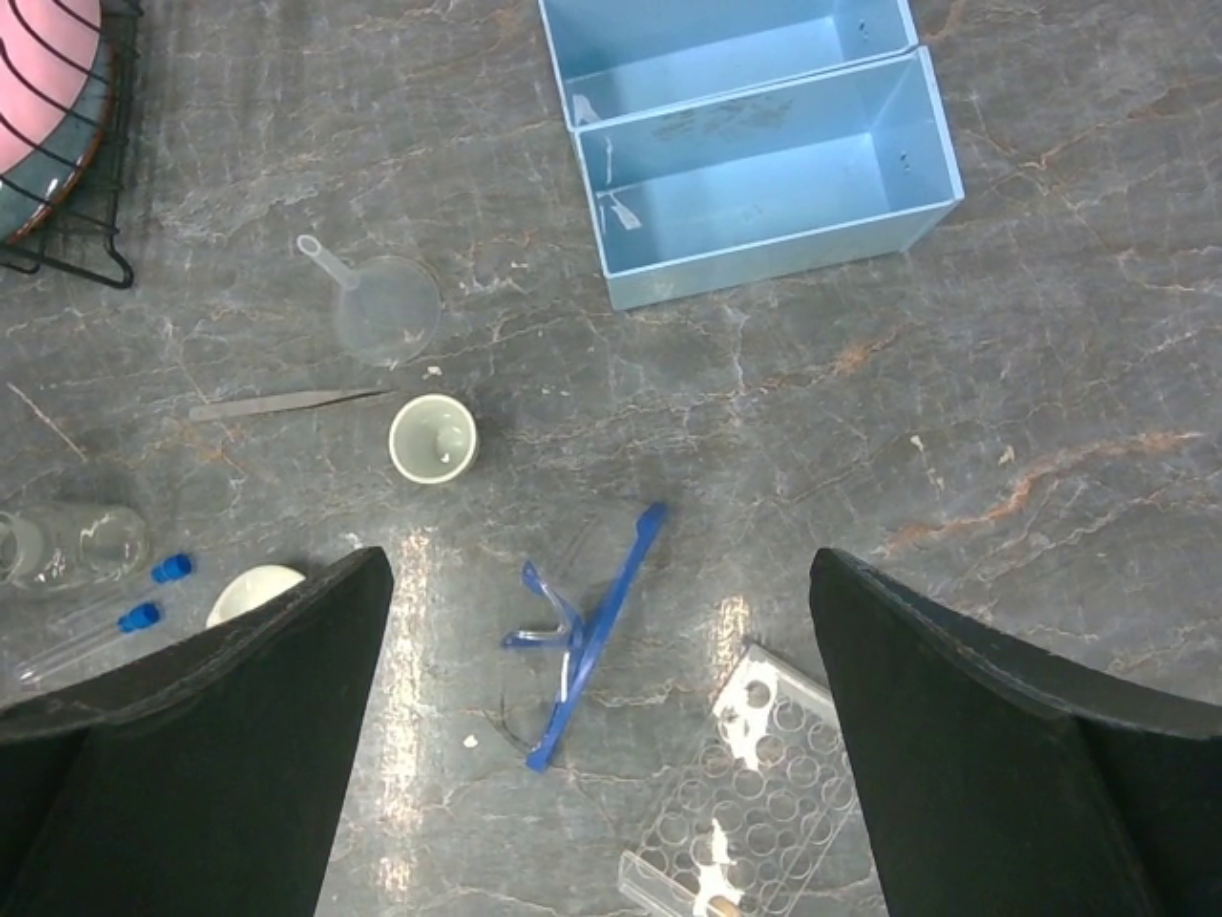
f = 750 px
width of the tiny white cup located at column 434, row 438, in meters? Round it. about 0.05 m
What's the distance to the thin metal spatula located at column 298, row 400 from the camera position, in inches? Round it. about 17 in
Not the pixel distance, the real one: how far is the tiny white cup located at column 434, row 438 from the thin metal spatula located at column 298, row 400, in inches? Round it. about 3 in
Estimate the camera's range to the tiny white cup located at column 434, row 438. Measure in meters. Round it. about 0.40 m
